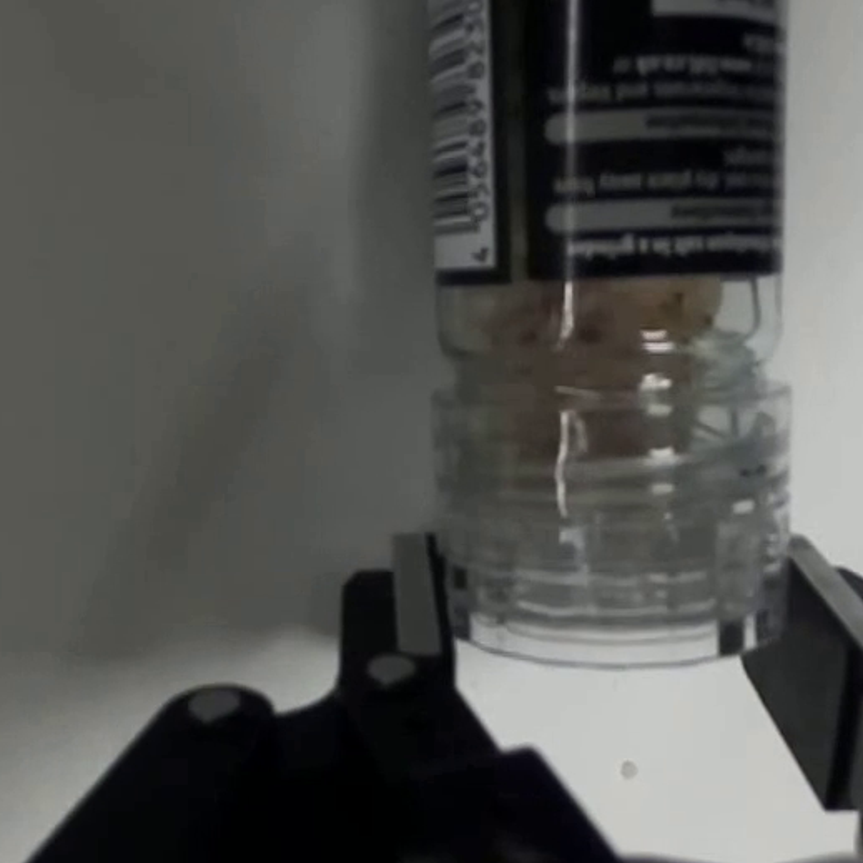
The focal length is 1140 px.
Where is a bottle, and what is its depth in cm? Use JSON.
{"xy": [609, 80], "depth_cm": 11.9}
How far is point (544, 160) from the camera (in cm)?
12.2
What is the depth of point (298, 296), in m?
0.149
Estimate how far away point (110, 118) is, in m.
0.138
